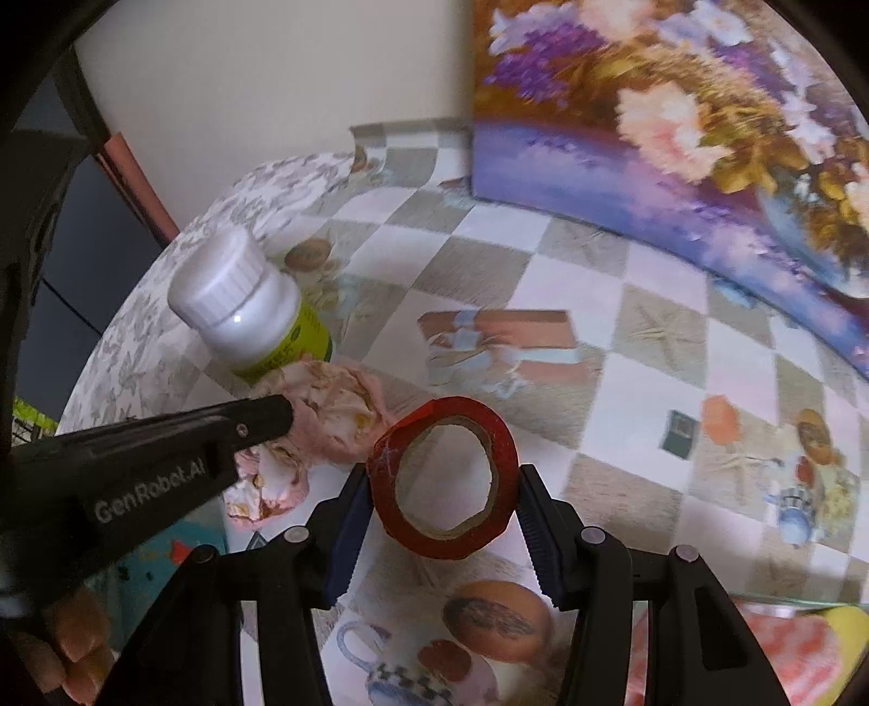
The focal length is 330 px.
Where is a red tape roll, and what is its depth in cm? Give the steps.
Pixel: (478, 530)
Opposite edges: (380, 518), (513, 440)
Size in pixels = √((513 - 380)² + (518 - 440)²) = 154 px
Actual size ≈ 5.4 cm
Depth = focal length × actual size / size in pixels = 330 × 5.4 / 154 = 11.6 cm
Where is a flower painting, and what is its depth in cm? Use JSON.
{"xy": [617, 138], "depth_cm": 16.6}
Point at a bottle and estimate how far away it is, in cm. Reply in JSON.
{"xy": [249, 310], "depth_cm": 12.7}
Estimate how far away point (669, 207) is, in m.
0.179
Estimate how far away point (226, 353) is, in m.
0.136
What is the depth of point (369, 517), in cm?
10.4
